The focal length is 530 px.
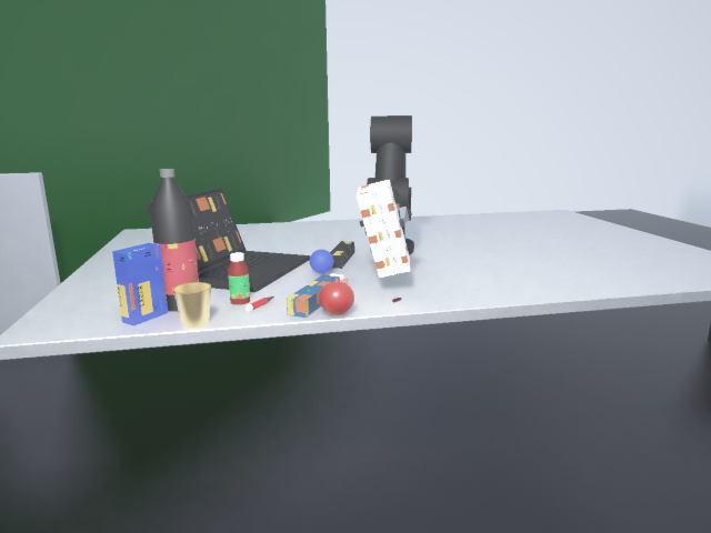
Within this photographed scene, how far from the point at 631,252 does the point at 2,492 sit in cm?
209.5

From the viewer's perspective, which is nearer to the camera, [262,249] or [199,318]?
[199,318]

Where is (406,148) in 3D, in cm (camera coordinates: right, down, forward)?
(14.1, -33.0, 147.7)

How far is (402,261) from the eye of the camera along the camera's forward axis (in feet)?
4.106

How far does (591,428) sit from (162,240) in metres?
1.650

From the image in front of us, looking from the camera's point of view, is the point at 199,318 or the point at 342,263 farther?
the point at 342,263

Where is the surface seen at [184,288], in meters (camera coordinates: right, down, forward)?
(-0.361, 0.046, 1.120)

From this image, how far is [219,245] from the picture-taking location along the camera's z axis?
1.568 metres

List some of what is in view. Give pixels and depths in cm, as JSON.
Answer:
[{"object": "ball", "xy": [321, 261], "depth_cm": 143.1}, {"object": "box", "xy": [140, 283], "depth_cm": 110.4}]

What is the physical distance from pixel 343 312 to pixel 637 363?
1.904 m

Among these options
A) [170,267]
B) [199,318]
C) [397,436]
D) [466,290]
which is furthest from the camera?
[397,436]

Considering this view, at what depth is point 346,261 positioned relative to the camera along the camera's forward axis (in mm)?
1562

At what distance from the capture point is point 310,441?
1.886 m

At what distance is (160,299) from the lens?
3.783 ft

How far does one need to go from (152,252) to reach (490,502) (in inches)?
47.17

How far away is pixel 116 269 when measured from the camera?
1089 mm

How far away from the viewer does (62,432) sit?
6.421 feet

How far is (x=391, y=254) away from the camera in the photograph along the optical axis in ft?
4.090
